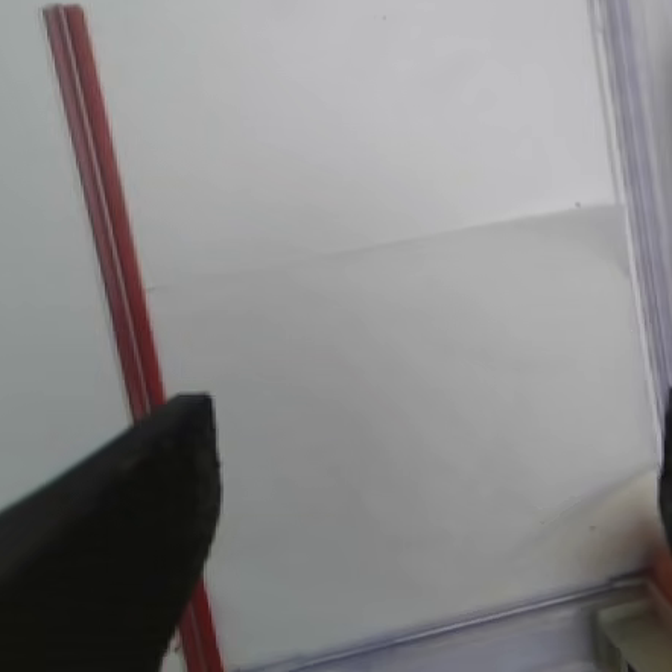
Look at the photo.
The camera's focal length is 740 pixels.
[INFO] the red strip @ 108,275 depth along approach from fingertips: 109 millimeters
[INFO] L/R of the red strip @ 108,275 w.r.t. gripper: Left
